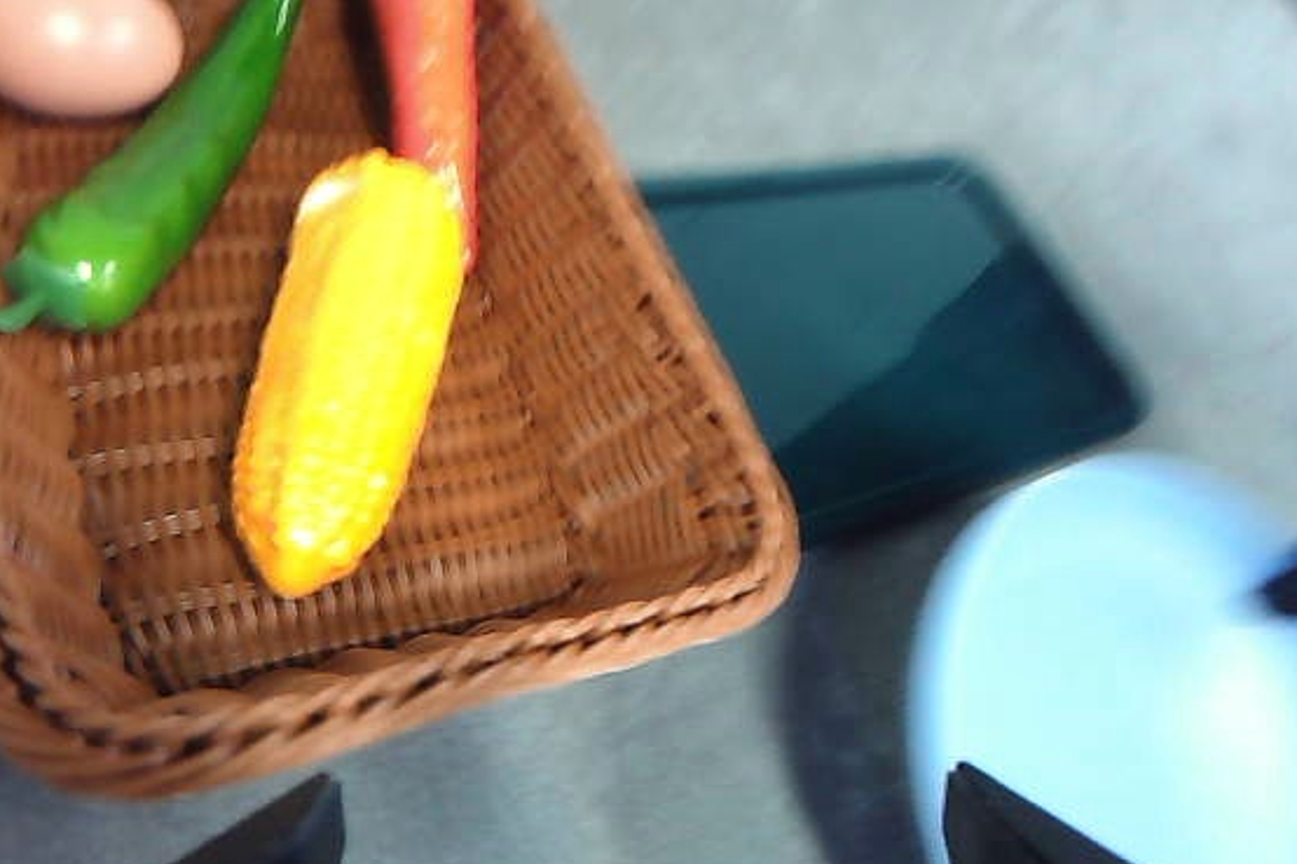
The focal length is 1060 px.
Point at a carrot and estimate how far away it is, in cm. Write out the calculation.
Location: (431, 83)
Opposite edges: (392, 125), (478, 125)
Span in the image = 478 - 392 = 86 px
True span ≈ 2.7 cm
Depth = focal length × true span / span in the image = 1060 × 2.7 / 86 = 33.3 cm
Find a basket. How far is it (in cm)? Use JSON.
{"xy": [654, 485], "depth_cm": 31.0}
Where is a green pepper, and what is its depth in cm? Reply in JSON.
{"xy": [148, 179], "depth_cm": 28.7}
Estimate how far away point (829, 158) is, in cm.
49.3
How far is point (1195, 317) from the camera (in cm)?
55.7
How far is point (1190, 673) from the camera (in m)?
0.39
